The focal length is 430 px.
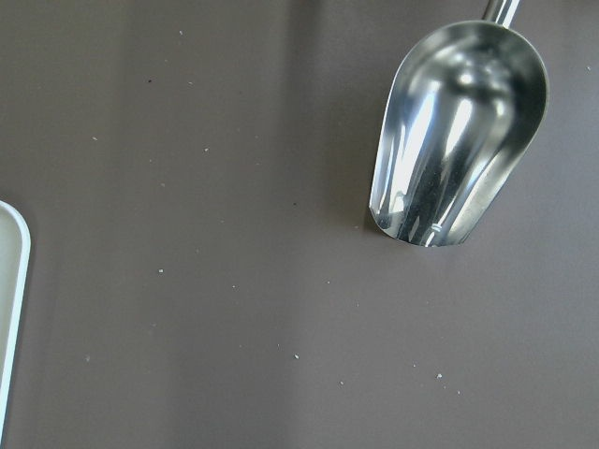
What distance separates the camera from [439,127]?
0.950ft

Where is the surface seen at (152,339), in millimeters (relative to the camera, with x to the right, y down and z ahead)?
(-109, 85, 317)

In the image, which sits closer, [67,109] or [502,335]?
[502,335]

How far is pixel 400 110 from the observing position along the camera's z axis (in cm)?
28.2

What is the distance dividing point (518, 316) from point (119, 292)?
11.34 inches

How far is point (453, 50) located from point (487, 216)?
11.6cm

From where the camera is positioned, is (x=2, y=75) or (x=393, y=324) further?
(x=2, y=75)

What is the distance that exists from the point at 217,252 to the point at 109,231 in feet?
0.271

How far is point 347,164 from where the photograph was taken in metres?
0.315

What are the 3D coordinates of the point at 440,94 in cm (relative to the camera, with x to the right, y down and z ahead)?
(9.3, -8.6, 29.0)

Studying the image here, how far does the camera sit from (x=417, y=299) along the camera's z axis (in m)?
0.309

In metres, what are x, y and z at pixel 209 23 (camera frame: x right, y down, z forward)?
(-0.069, -0.150, 0.325)

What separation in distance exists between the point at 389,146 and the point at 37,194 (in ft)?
0.859

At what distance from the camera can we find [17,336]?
32.2 cm

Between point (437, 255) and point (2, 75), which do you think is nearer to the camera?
point (437, 255)

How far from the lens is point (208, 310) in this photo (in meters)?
0.316

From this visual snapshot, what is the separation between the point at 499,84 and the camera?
28.1cm

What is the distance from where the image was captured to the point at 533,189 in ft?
1.011

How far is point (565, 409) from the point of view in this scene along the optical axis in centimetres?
30.1

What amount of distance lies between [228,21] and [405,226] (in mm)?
200
